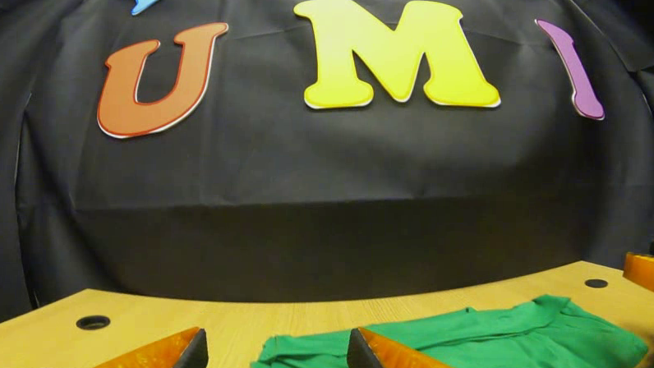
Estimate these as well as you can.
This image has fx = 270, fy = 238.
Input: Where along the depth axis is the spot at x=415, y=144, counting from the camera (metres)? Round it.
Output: 0.43 metres
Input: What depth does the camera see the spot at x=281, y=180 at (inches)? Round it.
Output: 16 inches
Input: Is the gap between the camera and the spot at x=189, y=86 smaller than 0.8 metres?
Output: Yep
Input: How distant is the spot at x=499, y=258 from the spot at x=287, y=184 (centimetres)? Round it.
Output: 45 centimetres
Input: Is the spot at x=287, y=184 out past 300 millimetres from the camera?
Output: Yep
